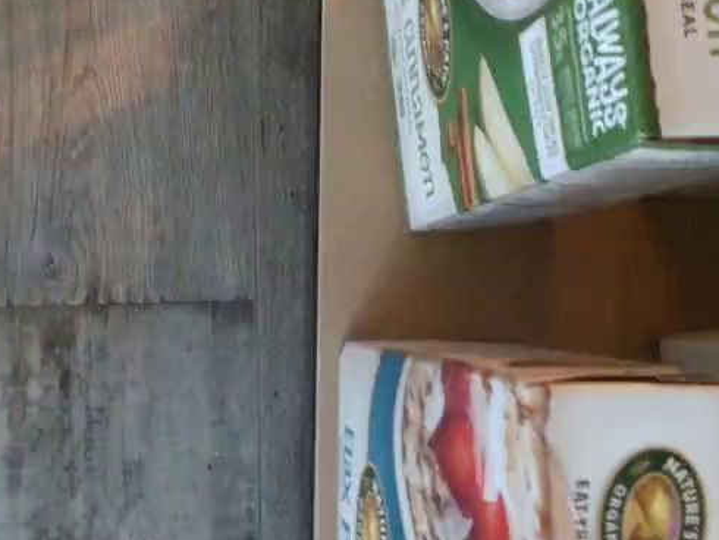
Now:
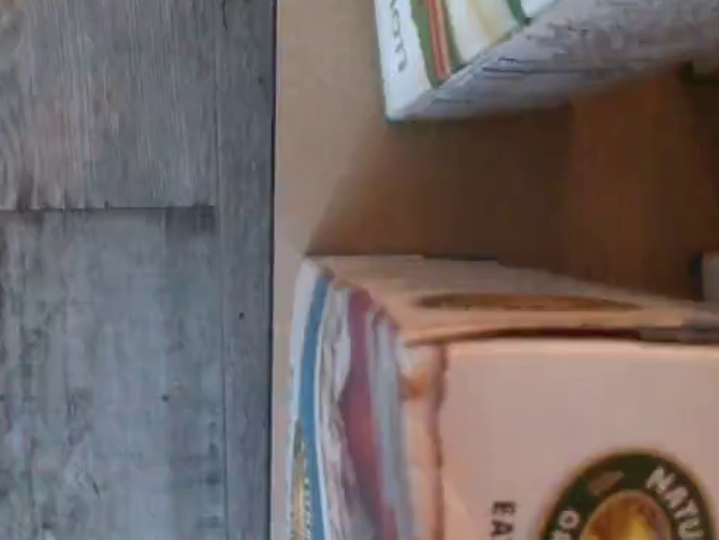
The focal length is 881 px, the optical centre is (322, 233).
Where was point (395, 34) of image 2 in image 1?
[424, 169]
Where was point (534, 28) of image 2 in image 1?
[548, 185]
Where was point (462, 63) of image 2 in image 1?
[488, 200]
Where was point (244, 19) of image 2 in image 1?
[278, 146]
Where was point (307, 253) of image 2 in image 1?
[345, 337]
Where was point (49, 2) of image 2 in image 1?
[117, 131]
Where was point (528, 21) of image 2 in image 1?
[545, 181]
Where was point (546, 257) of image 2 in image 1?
[537, 342]
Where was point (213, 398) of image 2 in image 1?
[250, 467]
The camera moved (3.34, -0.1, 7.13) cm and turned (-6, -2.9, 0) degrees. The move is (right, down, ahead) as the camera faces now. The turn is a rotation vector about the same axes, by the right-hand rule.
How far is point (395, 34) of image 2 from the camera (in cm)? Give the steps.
In image 1: (424, 169)
Lens distortion: small
Without the rotation = (424, 169) rotated by (6, 2.9, 0) degrees = (471, 74)
Disparity in x = 471 - 395 = 76 px
Pixels from centre = 471 - 322 = 149 px
Depth = (focal length * move right - pixels from centre * move ahead) / disparity = (881 * 3.34 - 149 * 7.13) / 76 = (2942.54 - 1062.37) / 76 = 1880.17 / 76 = 24.7 cm
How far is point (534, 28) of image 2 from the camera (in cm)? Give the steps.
In image 1: (548, 185)
Lens distortion: small
Without the rotation = (548, 185) rotated by (6, 2.9, 0) degrees = (599, 90)
Disparity in x = 599 - 534 = 65 px
Pixels from centre = 599 - 322 = 277 px
Depth = (focal length * move right - pixels from centre * move ahead) / disparity = (881 * 3.34 - 277 * 7.13) / 65 = (2942.54 - 1975.01) / 65 = 967.53 / 65 = 14.9 cm
